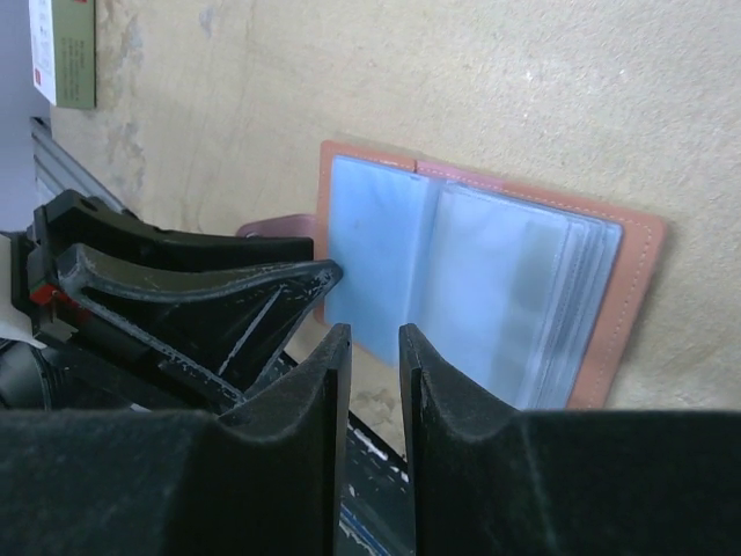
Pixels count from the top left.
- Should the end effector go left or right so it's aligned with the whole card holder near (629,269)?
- The whole card holder near (629,269)? right.
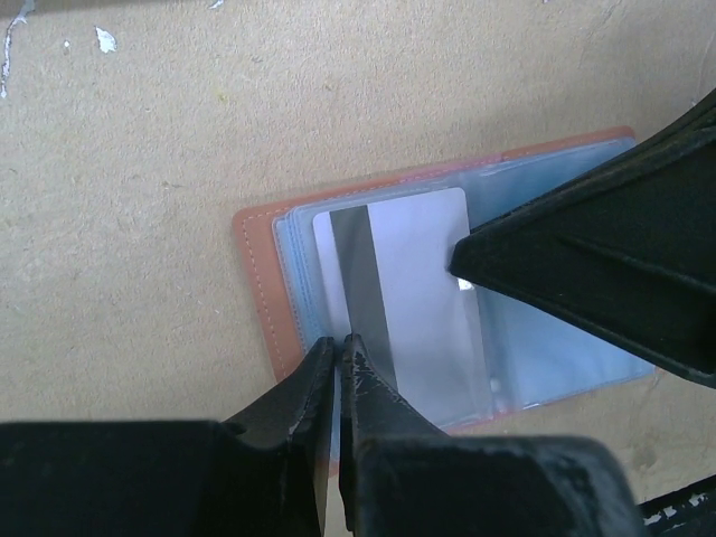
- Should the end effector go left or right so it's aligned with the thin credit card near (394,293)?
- The thin credit card near (394,293)? right.
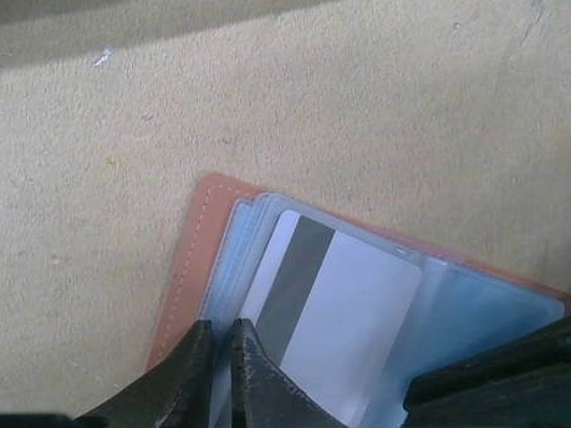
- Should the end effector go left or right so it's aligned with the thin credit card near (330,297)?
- The thin credit card near (330,297)? right.
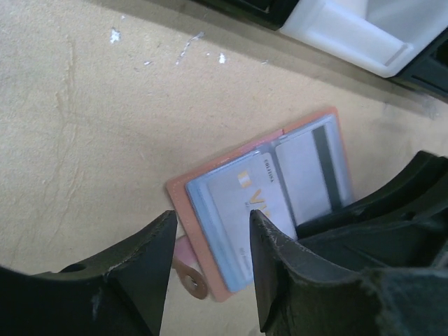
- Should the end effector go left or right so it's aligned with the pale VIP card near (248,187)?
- The pale VIP card near (248,187)? right.
